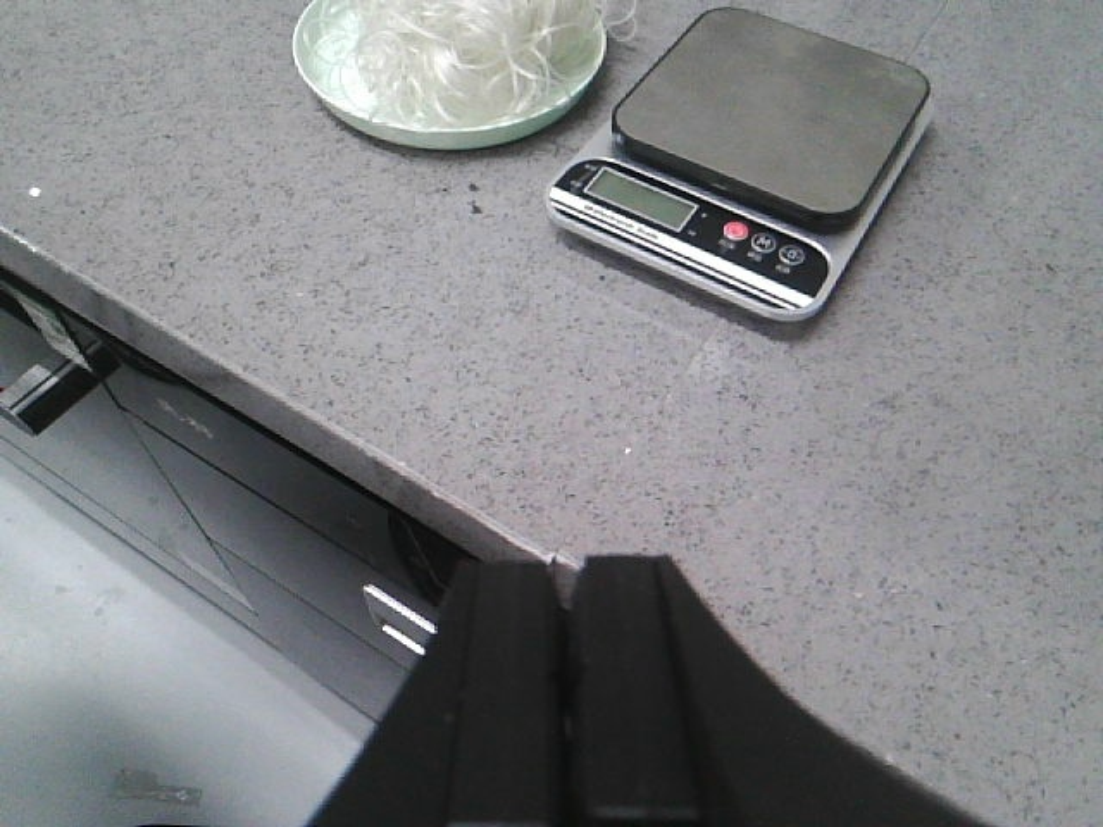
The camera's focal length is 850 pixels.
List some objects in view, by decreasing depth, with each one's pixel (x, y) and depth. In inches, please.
- light green plate: [326, 35], 20.5 in
- white shredded noodle bundle: [423, 62], 17.9 in
- digital kitchen scale: [752, 162], 16.7 in

